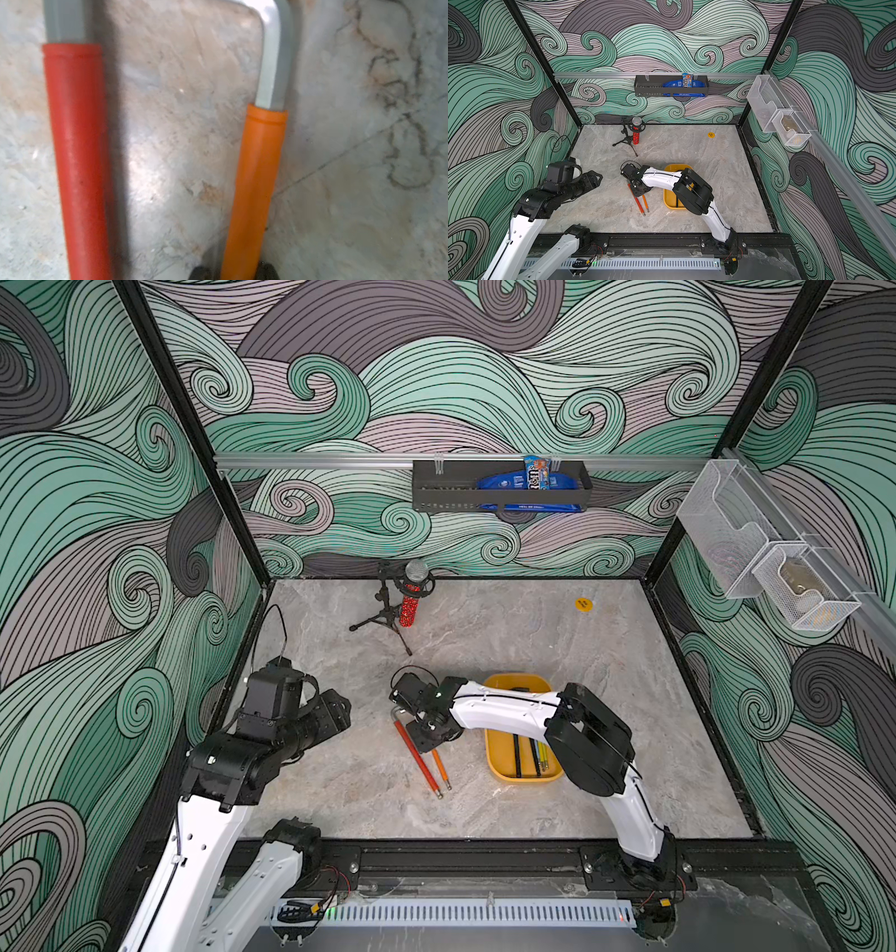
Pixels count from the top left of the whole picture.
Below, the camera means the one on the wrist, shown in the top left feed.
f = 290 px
The orange hex key at pixel (x=253, y=174) lies at a distance from the red hex key at pixel (x=79, y=174) of about 4.7cm.
The red hex key at pixel (x=79, y=174) has a depth from the camera of 7.7cm.
In camera coordinates, the orange hex key at pixel (x=253, y=174) has a depth of 8.2cm.
The distance from the camera to the surface at (x=340, y=94) is 8.3cm.
The 3D distance between the surface at (x=44, y=152) and the surface at (x=283, y=248) comes to 8.0cm.
